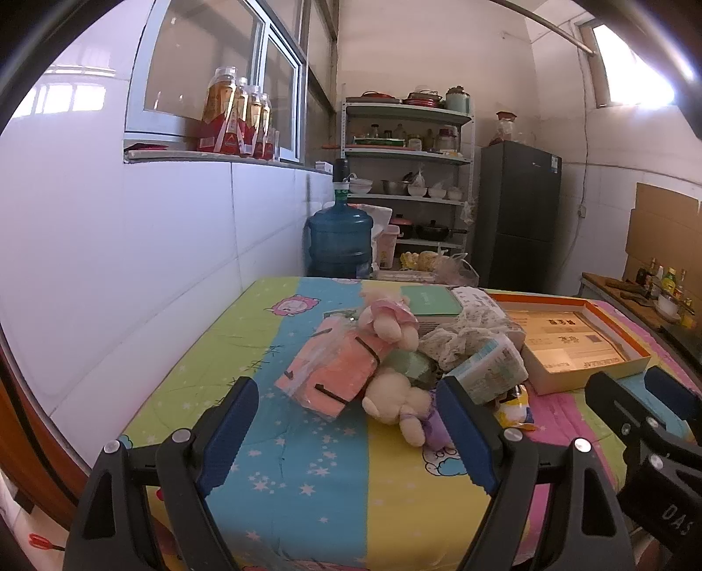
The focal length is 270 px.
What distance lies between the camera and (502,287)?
1.865 m

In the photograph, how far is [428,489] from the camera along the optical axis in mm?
167

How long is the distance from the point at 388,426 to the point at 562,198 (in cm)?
246.1

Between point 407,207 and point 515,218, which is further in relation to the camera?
point 407,207

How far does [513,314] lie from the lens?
1.379 feet

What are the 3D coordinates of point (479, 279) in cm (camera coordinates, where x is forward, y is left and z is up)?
(202.1, -107.6, 22.2)

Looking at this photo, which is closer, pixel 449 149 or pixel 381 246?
pixel 381 246

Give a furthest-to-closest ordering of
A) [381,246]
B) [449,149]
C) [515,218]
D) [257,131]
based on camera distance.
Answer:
1. [449,149]
2. [515,218]
3. [381,246]
4. [257,131]

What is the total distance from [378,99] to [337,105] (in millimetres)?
405

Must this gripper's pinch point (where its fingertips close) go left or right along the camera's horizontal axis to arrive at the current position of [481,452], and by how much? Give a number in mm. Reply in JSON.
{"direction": "right", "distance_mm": 41}

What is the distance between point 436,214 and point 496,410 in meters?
2.188

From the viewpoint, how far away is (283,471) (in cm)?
18.3

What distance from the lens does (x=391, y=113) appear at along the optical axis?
5.562 ft

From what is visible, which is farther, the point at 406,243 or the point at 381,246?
the point at 406,243

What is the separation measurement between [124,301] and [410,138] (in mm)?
2322

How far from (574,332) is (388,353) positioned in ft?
1.273

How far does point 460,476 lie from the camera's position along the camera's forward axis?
17.4cm

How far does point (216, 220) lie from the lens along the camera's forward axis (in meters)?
0.399

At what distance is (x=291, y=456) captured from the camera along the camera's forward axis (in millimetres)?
198

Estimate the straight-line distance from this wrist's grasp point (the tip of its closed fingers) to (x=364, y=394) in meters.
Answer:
0.133

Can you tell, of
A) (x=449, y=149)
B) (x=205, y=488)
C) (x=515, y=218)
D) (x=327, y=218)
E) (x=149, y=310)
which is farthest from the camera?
(x=449, y=149)

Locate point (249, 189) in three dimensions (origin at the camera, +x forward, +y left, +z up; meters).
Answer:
(0.509, 0.211, 0.249)

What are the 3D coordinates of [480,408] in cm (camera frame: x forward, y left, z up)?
(8.4, -4.8, -3.7)

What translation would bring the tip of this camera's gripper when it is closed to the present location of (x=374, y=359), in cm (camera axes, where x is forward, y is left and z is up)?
(11.3, -2.4, -1.4)

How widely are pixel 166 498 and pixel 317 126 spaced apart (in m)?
2.436

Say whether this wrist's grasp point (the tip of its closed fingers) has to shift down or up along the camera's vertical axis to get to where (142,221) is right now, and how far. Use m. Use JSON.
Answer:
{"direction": "up", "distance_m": 0.132}

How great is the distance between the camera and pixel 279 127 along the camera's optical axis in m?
0.888
